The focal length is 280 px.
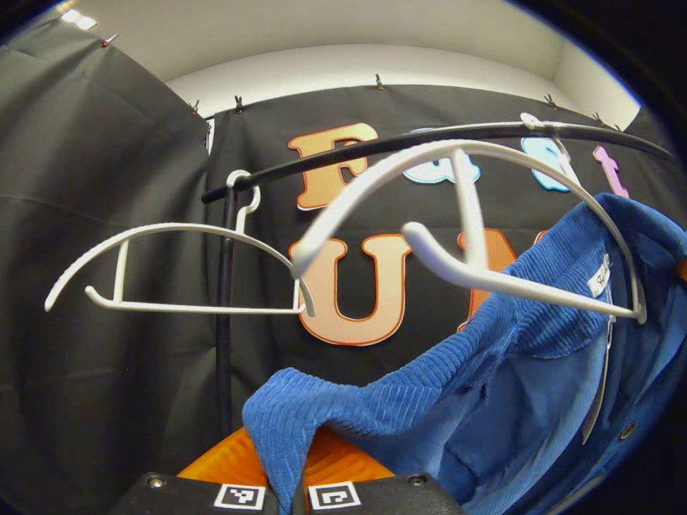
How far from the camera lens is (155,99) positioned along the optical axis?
1.858 ft

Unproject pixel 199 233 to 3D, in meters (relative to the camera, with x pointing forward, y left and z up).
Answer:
(0.763, 0.439, 0.092)

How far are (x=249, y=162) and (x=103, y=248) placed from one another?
756 mm

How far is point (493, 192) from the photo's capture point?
2.207 ft

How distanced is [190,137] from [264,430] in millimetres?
1004

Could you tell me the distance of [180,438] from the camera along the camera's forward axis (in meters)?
0.487

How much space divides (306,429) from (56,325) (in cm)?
51.3

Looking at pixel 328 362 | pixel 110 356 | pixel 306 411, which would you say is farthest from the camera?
pixel 328 362

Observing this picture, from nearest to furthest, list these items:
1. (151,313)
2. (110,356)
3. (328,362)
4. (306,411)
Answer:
1. (306,411)
2. (110,356)
3. (151,313)
4. (328,362)

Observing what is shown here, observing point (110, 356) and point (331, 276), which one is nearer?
point (110, 356)

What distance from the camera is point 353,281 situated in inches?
26.15

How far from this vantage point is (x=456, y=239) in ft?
2.112

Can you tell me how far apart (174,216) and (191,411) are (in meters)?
0.644

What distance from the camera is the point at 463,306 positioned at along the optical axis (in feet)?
2.029

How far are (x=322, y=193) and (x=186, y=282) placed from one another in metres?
0.473

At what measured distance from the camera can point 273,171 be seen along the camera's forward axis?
0.956ft

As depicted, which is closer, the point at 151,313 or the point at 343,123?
the point at 151,313

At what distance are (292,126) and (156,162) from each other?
0.455 meters

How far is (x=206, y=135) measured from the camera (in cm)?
86.5

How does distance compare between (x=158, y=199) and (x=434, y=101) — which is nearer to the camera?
(x=158, y=199)

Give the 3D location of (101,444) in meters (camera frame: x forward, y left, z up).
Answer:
(0.257, 0.462, -0.431)

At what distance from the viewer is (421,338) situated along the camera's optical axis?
24.59 inches

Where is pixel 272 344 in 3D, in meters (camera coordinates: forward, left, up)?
(0.715, 0.194, -0.277)
